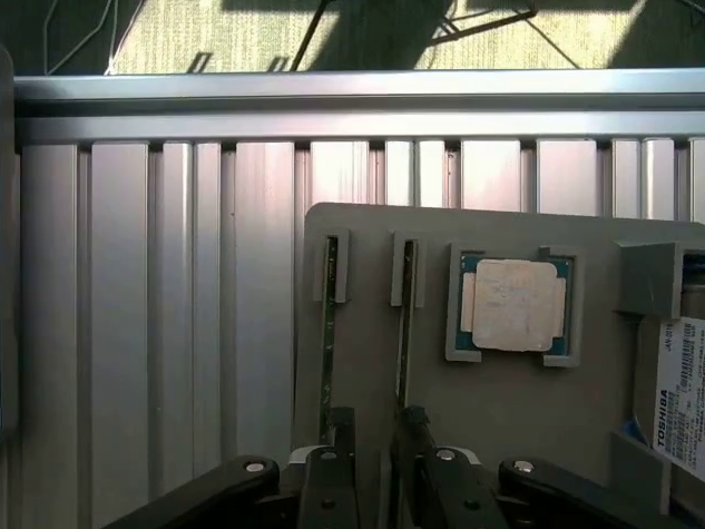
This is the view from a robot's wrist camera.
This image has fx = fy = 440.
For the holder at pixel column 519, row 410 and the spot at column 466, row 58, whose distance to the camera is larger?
The spot at column 466, row 58

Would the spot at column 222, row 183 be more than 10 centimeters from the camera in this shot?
Yes

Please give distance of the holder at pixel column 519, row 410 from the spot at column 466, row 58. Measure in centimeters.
105.0 centimeters

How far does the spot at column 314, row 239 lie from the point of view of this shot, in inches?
8.9 inches

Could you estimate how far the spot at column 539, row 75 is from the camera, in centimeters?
23.2 centimeters

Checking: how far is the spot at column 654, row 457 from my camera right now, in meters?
0.188 meters

